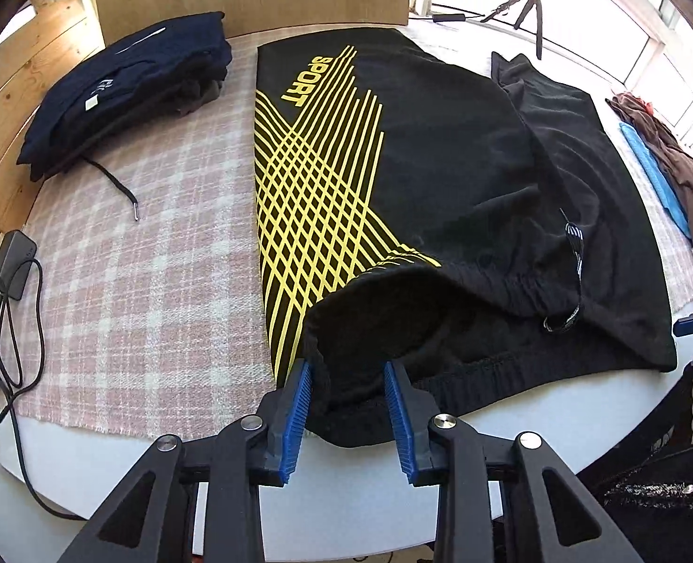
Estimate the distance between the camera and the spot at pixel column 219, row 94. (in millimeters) 226 millimeters
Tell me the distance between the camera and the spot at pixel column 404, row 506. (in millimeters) 109 millimeters
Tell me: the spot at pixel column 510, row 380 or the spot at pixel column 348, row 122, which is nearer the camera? the spot at pixel column 510, row 380
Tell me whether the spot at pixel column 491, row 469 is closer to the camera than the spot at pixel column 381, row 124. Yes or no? yes
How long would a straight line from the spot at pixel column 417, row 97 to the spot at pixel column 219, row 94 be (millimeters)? 196 millimeters
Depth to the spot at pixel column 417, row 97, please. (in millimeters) 222 millimeters
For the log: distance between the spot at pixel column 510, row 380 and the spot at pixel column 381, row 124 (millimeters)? 203 millimeters
